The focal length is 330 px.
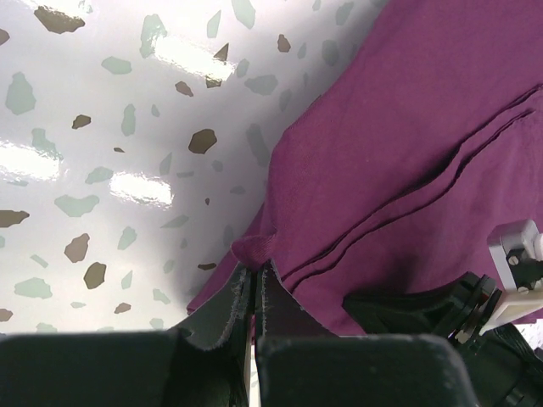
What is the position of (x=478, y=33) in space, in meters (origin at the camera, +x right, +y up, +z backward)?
(0.166, 0.143, -0.269)

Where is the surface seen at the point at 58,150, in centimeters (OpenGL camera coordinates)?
(-11.7, 3.0, -17.5)

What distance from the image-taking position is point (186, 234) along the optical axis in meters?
0.229

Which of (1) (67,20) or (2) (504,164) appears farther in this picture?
(2) (504,164)

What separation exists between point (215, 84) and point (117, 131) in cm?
6.2

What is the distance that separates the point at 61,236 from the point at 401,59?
263 millimetres

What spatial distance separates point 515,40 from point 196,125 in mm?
292

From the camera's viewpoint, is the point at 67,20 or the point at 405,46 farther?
the point at 405,46

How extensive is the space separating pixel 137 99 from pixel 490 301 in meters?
0.271

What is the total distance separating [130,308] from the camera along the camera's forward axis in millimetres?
234

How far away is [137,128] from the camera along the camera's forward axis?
18.8 centimetres

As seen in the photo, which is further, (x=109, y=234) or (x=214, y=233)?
(x=214, y=233)

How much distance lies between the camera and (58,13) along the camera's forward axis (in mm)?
153

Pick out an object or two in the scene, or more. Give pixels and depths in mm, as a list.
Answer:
- cloth (408,127): 280 mm

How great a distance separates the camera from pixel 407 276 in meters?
0.332

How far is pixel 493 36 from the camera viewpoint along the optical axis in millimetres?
277

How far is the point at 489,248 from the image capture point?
21.9cm

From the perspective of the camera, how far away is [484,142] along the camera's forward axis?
32.2cm
